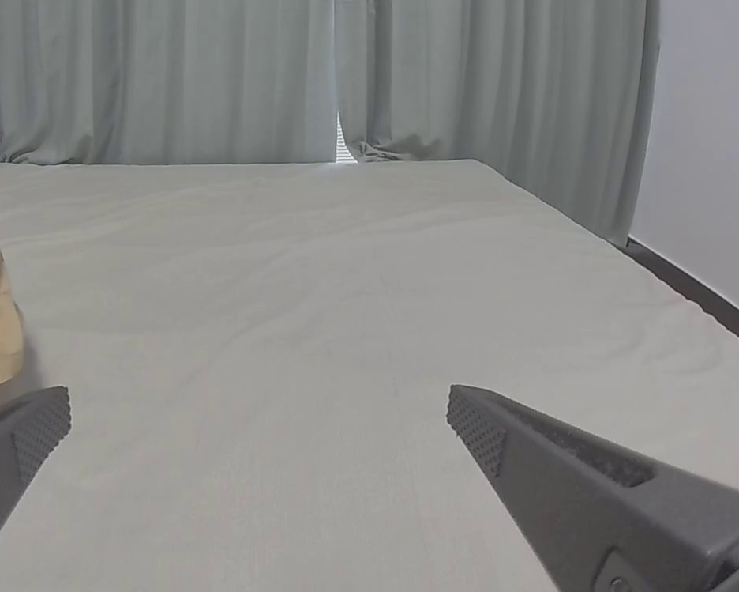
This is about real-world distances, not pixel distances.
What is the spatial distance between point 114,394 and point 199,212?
0.595 meters

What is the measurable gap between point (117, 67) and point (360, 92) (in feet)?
2.897

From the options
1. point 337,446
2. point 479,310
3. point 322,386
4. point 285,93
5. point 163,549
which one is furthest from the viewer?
point 285,93

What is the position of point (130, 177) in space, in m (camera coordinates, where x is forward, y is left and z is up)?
(1.101, 0.748, 0.352)

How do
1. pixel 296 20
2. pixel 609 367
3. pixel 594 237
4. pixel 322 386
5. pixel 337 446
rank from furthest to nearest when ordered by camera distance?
pixel 296 20, pixel 594 237, pixel 609 367, pixel 322 386, pixel 337 446

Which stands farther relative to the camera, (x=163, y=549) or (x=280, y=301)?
(x=280, y=301)

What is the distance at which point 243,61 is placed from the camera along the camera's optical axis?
1151mm

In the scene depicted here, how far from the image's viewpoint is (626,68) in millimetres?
1406

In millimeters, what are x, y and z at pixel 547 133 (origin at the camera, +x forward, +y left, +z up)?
(1499, -719, 581)

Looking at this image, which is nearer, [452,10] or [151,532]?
[151,532]

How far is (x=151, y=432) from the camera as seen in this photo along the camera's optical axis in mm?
399

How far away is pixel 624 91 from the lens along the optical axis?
1.455 meters

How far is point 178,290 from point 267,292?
0.480 ft

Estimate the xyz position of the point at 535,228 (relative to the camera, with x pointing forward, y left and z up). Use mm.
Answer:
(988, -406, 145)

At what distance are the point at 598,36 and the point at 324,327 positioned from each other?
5.157 ft

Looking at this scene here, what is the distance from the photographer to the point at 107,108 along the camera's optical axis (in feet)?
3.710

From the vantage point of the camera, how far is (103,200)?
91.0 centimetres

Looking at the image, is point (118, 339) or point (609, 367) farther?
point (609, 367)

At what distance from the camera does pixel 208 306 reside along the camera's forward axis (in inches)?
23.63

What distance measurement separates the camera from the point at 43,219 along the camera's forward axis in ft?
2.517

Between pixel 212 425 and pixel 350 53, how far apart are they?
4.055ft

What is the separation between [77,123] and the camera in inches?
42.84

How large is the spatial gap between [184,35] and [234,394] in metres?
1.188
